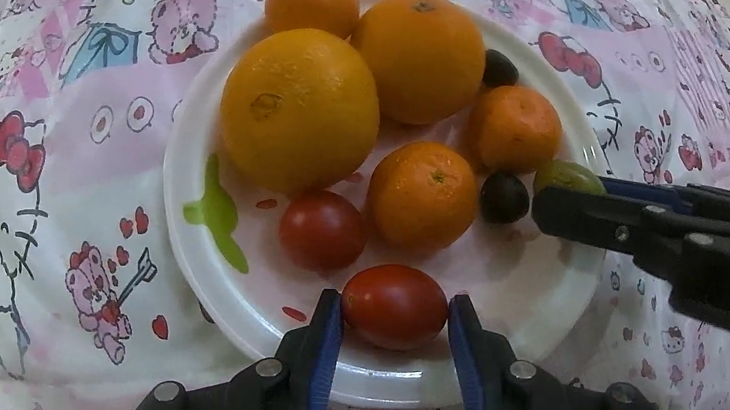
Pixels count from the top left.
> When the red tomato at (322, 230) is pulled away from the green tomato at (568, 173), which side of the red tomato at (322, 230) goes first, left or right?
Left
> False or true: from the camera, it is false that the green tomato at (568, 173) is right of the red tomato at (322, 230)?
False
